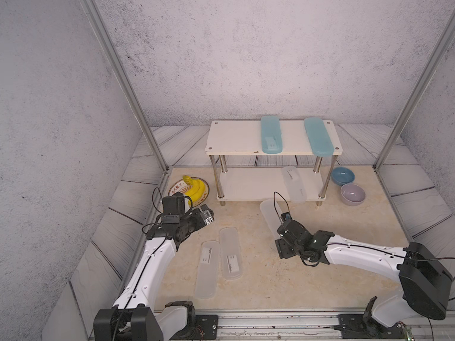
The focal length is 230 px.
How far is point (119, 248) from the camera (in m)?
0.881
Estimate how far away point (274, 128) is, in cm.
88.6
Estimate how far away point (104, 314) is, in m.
0.397
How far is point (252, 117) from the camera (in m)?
1.052
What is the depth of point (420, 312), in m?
0.464
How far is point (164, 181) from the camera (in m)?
1.209
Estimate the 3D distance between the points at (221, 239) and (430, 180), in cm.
87.8
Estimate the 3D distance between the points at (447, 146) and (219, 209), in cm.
93.9
